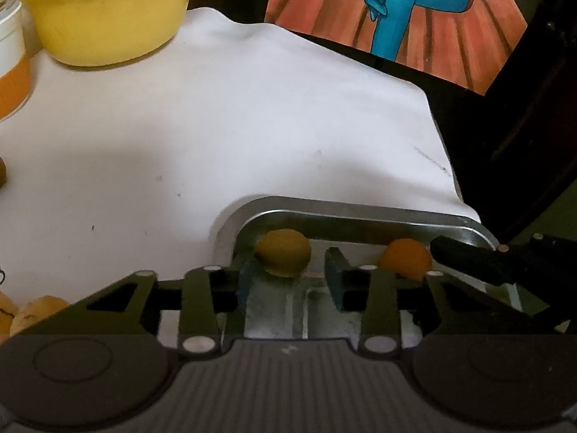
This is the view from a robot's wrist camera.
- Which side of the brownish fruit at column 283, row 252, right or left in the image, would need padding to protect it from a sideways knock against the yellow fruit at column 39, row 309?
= left
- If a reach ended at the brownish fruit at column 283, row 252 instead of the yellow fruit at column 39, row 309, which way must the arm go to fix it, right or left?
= left
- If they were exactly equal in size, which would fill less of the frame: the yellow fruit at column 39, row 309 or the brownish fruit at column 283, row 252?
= the brownish fruit
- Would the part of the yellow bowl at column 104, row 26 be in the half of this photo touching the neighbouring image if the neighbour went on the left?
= yes
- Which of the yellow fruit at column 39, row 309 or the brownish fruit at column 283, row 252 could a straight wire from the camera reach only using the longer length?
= the brownish fruit
